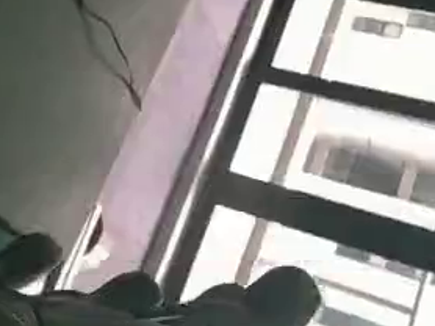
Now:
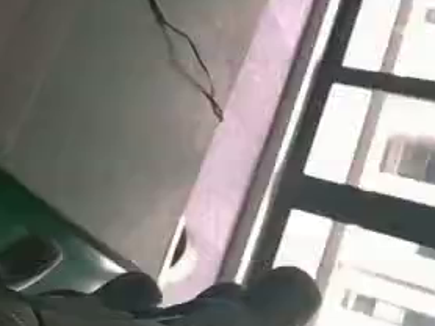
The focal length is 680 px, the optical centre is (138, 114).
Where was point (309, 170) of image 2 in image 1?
[234, 167]
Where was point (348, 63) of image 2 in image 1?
[277, 64]
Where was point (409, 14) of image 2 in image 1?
[338, 21]
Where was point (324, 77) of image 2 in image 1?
[254, 77]
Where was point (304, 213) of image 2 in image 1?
[228, 210]
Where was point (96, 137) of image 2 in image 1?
[8, 118]
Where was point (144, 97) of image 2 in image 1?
[61, 82]
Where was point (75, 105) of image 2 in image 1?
out of view
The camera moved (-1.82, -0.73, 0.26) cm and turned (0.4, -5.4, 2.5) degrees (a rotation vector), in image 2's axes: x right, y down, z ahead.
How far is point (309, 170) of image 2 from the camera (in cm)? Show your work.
Same point in image 1: (234, 167)
Lens distortion: small
Without the rotation = (234, 167) rotated by (-0.4, 5.4, -2.5) degrees = (303, 167)
Disparity in x = 303 - 309 = -6 px, too small to triangulate
Estimated depth ~ 291.7 cm
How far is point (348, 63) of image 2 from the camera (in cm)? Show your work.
Same point in image 1: (277, 64)
Lens distortion: small
Without the rotation = (277, 64) rotated by (-0.4, 5.4, -2.5) degrees = (343, 60)
Disparity in x = 343 - 348 = -5 px, too small to triangulate
Estimated depth ~ 299.7 cm
